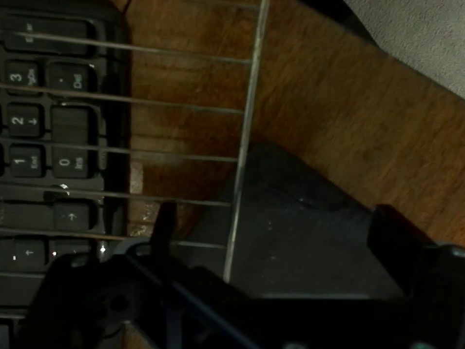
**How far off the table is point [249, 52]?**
0.0 in

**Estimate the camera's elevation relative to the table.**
7.5 in

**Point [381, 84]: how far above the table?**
0.0 in

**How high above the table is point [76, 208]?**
0.8 in

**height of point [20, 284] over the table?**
0.8 in

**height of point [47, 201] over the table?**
0.8 in

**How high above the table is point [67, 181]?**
0.7 in

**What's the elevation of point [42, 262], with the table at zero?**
0.8 in

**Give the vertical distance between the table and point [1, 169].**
0.9 in

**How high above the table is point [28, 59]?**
0.8 in

